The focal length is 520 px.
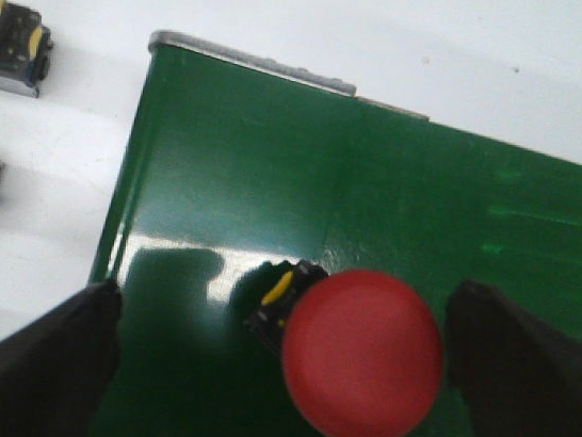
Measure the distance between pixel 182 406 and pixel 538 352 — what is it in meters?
0.133

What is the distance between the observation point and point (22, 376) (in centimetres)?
7.9

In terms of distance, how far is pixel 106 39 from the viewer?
0.258 metres

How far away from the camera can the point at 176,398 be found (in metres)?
0.183

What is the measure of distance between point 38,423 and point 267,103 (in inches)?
5.51

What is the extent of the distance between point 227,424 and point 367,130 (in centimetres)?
11.9

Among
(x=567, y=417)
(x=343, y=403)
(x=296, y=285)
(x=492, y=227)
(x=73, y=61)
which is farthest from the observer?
(x=73, y=61)

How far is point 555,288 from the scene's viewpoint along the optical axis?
214 mm

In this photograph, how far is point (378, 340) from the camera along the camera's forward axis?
119mm

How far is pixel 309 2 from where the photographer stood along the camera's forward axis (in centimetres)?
28.1

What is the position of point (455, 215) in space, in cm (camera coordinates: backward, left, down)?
(-20.8, -6.5, -0.1)

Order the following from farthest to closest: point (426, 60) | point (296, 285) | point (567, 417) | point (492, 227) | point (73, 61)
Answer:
point (426, 60) > point (73, 61) > point (492, 227) > point (296, 285) > point (567, 417)

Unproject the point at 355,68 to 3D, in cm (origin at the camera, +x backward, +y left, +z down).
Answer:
(-28.2, -3.5, -8.1)

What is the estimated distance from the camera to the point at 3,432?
7.5cm

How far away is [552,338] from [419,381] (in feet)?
0.135

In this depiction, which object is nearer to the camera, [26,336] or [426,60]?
[26,336]

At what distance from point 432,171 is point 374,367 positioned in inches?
4.35

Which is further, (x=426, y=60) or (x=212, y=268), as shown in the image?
(x=426, y=60)

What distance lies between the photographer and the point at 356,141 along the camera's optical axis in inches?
7.99

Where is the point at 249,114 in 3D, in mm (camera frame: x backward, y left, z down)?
(-196, 16, -39)

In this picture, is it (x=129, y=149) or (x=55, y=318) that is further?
(x=129, y=149)

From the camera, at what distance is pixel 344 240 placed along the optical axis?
7.85 inches
